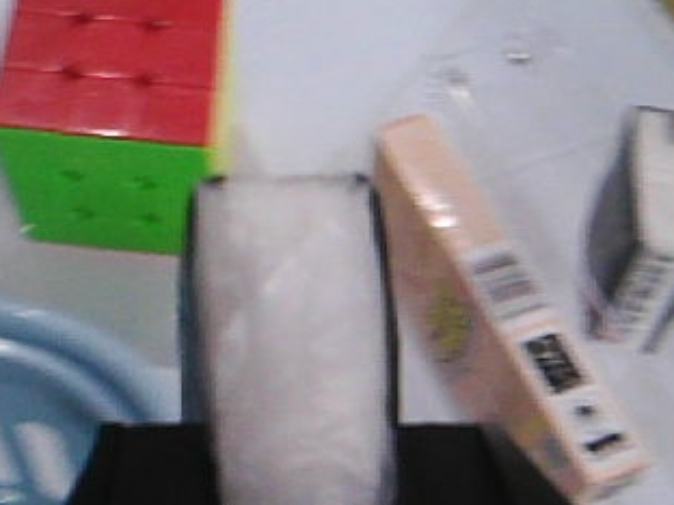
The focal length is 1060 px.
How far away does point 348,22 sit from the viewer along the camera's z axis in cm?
55.3

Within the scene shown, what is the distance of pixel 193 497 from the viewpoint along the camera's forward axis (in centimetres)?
9.7

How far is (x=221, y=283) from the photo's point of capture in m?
0.107

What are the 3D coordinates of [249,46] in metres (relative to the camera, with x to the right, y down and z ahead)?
(-0.045, -0.105, 0.539)

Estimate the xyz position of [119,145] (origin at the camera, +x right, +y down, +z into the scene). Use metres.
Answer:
(-0.082, -0.040, 0.397)

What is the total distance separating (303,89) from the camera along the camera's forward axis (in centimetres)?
52.8

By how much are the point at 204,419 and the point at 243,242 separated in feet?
0.060

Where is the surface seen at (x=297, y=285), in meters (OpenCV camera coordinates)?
(-0.004, 0.003, 0.107)

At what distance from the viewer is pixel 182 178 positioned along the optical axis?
414mm

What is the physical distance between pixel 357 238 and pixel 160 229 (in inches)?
13.88

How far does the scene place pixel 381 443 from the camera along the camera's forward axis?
0.334ft

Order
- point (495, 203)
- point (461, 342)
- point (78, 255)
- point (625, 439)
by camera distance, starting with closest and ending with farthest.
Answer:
1. point (625, 439)
2. point (461, 342)
3. point (495, 203)
4. point (78, 255)

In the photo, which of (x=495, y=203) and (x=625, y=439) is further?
(x=495, y=203)

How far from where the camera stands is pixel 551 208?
1.429 feet

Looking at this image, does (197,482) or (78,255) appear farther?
(78,255)

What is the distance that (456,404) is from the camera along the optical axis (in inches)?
17.28

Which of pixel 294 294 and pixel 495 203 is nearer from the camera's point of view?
pixel 294 294

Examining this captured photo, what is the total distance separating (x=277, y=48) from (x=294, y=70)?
17 mm

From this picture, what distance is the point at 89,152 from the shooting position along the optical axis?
1.322 feet

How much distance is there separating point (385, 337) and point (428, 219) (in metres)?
0.292

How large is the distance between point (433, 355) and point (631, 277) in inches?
4.62

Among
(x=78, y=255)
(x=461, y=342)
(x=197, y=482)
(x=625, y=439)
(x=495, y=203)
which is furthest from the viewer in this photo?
(x=78, y=255)
